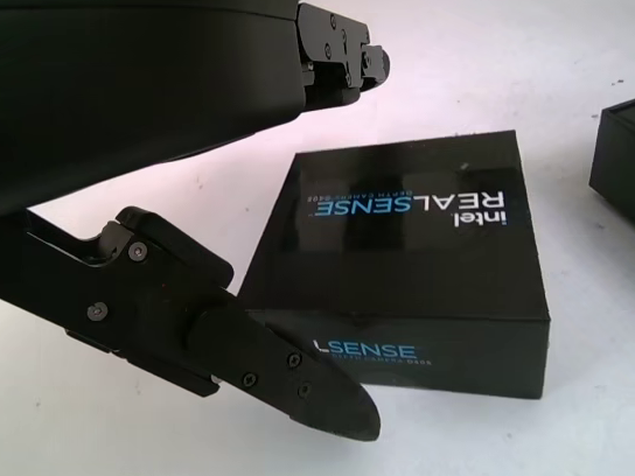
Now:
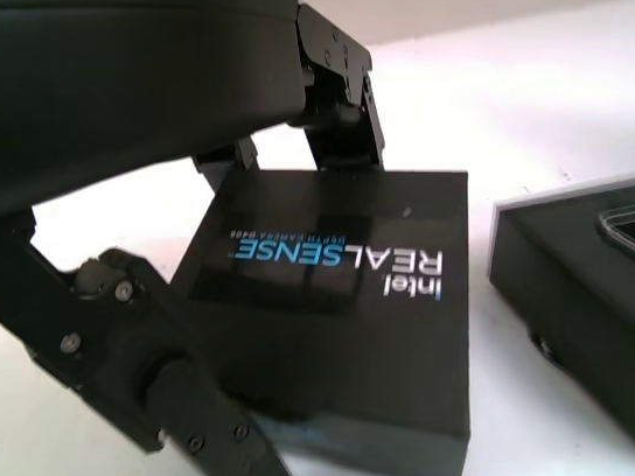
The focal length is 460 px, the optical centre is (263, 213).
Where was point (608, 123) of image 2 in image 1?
out of view
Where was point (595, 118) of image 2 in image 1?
out of view
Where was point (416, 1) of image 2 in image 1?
out of view
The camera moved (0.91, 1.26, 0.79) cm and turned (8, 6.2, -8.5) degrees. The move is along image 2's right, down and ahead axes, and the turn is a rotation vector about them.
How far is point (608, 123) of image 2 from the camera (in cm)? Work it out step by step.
In image 1: out of view, so can't triangulate
Depth by eye ≈ 26.1 cm
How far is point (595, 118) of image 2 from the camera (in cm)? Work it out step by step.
In image 1: out of view, so can't triangulate
Depth by eye ≈ 26.6 cm
